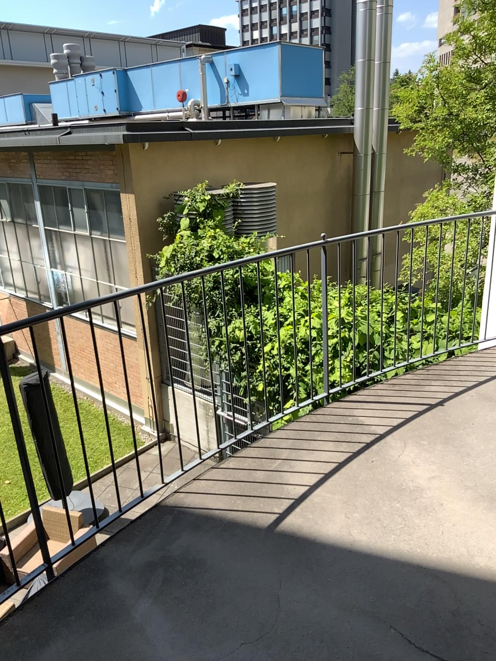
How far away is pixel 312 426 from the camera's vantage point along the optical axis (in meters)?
3.15

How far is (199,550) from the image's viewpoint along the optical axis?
2244 millimetres

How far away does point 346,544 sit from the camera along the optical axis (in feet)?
7.35

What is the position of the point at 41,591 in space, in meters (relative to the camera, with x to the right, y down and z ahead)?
(-0.77, 1.01, 2.06)

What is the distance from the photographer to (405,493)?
99.9 inches

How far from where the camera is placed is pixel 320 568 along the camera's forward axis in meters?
2.12

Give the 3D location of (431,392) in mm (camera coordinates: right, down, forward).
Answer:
(1170, 439, 3492)

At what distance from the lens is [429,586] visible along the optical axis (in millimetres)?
2021

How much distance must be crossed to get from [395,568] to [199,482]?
1.00m

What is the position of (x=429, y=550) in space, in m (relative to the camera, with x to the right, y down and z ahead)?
(0.72, 0.90, 2.19)

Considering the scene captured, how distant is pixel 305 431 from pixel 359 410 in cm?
41

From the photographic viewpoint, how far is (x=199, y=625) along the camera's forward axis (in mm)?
1900

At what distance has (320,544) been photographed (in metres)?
2.25

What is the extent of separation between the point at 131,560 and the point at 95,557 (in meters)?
0.15

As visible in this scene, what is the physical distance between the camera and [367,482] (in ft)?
8.61
